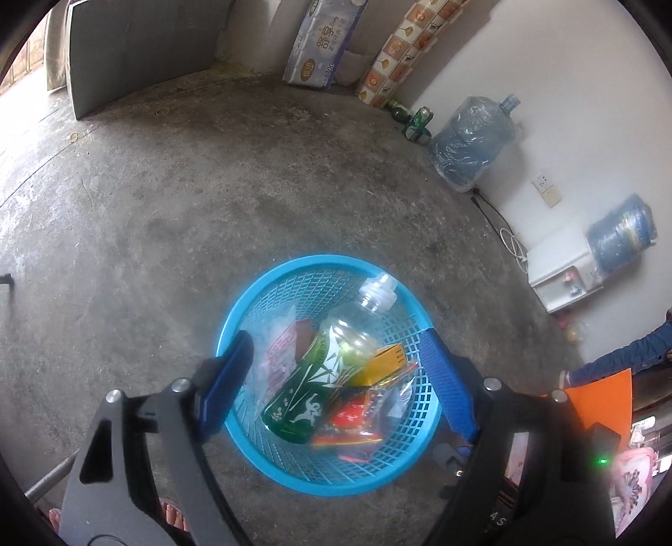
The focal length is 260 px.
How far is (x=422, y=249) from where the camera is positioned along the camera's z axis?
0.675 metres

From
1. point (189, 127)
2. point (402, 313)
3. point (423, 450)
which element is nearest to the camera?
point (423, 450)

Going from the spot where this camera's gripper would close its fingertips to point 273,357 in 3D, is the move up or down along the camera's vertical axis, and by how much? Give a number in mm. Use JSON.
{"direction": "down", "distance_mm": 55}

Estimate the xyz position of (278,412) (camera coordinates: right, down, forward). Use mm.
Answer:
(-59, 143, 221)

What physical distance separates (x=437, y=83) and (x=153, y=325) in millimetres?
1336

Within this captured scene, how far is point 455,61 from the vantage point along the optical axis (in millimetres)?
788

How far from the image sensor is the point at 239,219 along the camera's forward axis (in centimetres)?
47.5

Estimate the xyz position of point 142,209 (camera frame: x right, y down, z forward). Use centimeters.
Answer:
(-38.0, -11.2, 38.7)

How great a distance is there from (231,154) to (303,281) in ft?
1.472

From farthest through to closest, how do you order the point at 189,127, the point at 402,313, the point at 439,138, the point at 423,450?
1. the point at 439,138
2. the point at 189,127
3. the point at 402,313
4. the point at 423,450

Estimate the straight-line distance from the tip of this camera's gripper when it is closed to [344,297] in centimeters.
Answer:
16.2

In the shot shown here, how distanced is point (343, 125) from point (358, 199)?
0.354m

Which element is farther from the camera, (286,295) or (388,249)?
(388,249)

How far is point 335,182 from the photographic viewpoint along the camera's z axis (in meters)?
0.641

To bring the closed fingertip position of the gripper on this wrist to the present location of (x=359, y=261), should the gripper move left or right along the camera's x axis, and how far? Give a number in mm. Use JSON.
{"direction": "right", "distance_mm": 24}

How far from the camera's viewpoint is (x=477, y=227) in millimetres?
906

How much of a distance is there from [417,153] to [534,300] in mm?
840

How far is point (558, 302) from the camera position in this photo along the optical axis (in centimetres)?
91.3

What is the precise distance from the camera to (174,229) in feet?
1.330

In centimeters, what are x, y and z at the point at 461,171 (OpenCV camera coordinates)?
(50.1, -39.1, 91.0)

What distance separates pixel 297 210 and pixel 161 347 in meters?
0.386

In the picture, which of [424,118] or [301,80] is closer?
[301,80]

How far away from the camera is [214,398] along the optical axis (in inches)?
2.84

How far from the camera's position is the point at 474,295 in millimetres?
699

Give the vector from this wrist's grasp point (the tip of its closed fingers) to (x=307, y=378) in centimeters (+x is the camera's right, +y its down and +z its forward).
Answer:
(-3.1, 7.7, 11.2)

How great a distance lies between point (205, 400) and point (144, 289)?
0.389 meters

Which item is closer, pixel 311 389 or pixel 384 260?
pixel 311 389
